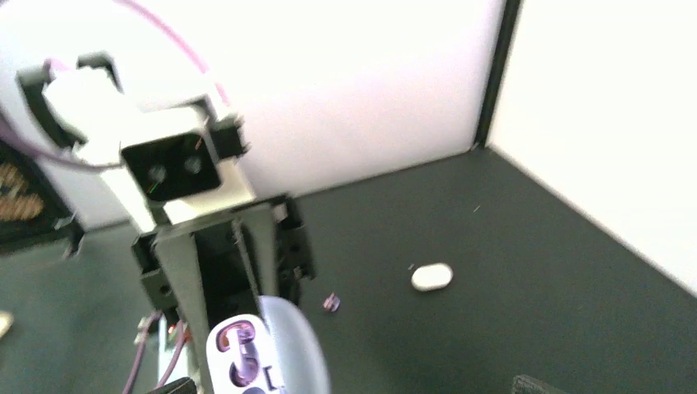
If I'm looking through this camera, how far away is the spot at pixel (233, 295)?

21.2 centimetres

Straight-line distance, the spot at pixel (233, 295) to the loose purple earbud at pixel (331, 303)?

40.0 centimetres

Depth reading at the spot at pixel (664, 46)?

55.1 centimetres

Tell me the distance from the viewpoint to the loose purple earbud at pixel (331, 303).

59.2 centimetres

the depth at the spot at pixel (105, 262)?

68.2 centimetres

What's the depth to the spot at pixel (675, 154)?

57.8 centimetres

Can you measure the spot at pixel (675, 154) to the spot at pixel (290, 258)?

68.5 centimetres

